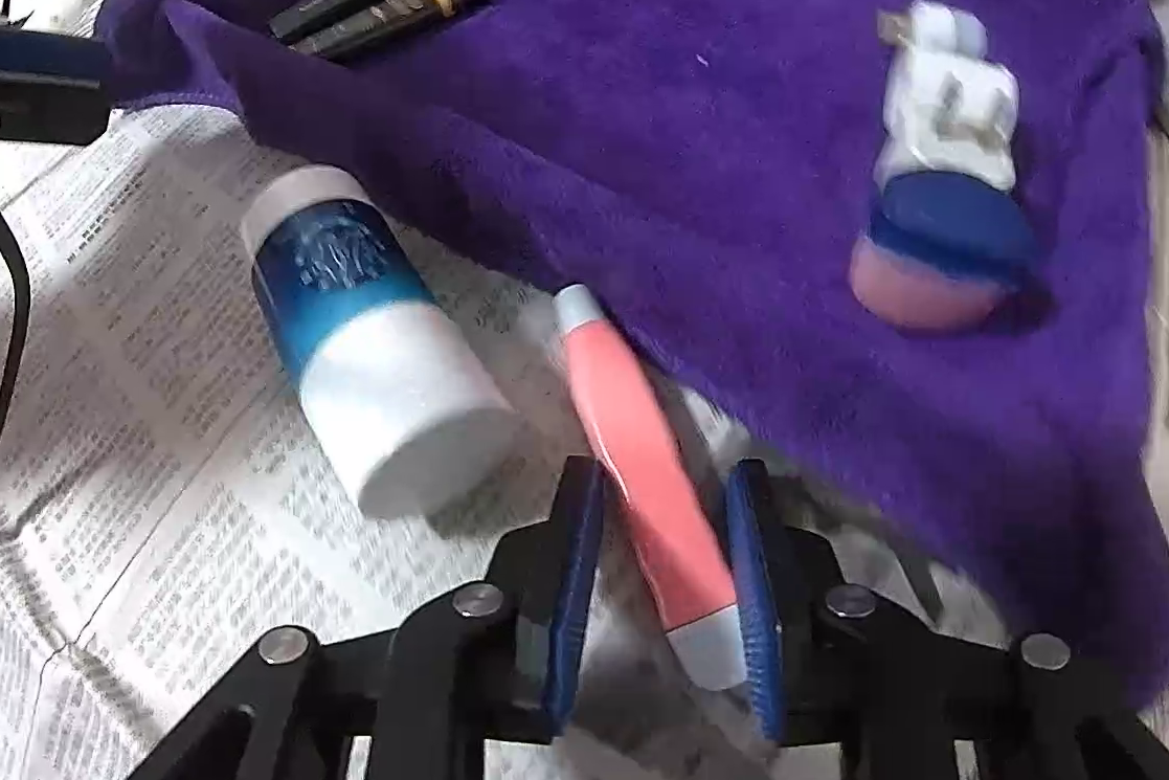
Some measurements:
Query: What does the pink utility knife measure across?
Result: 1.3 centimeters
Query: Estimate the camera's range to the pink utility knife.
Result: 11.1 centimeters
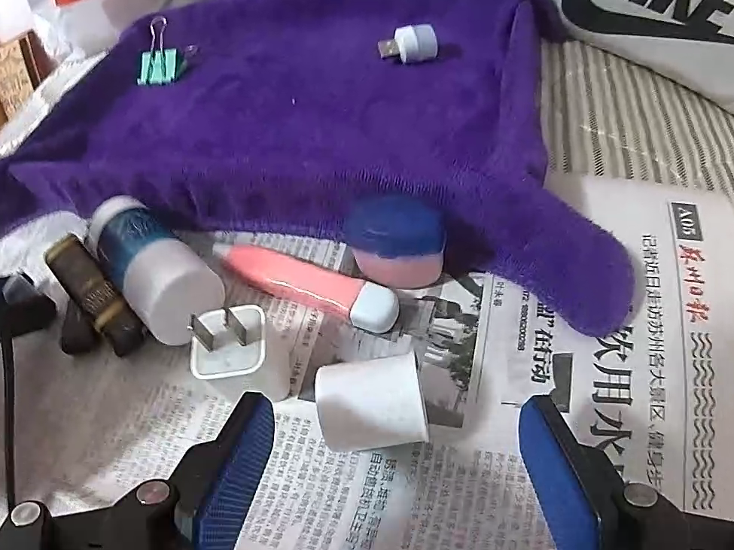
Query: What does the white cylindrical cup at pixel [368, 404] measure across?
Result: 3.1 centimeters
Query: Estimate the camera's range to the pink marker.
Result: 16.8 centimeters
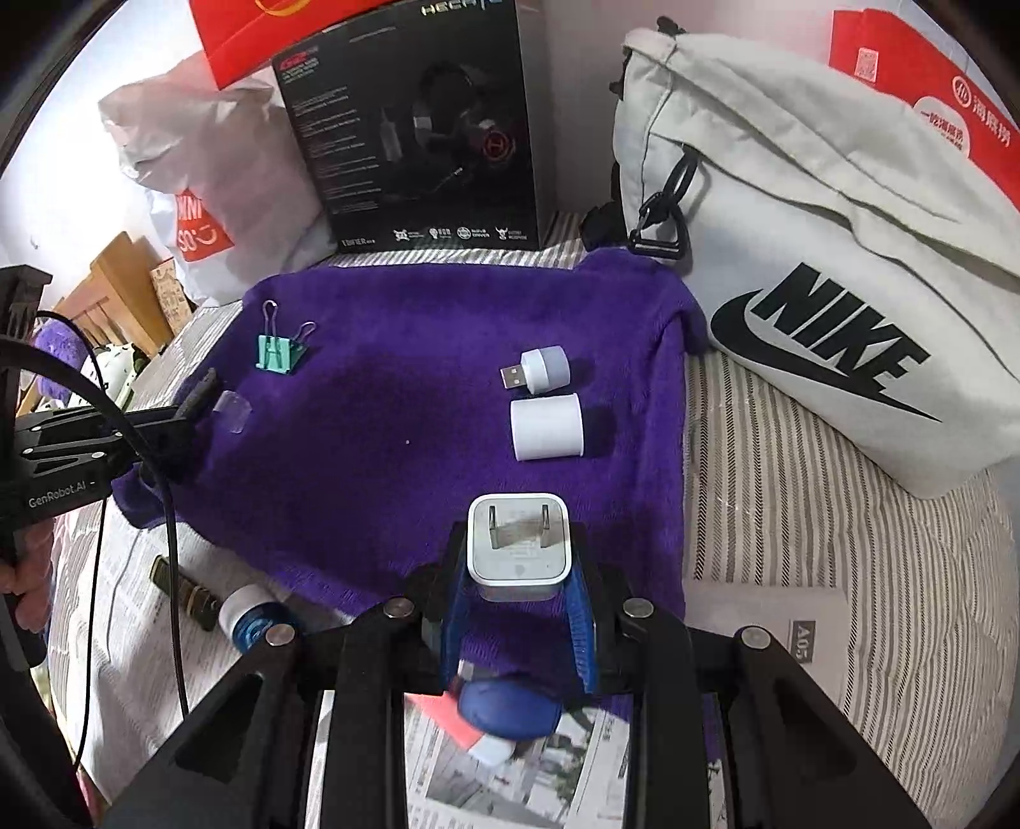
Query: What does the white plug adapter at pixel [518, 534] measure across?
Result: 2.7 centimeters
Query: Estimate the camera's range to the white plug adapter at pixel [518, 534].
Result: 10.1 centimeters
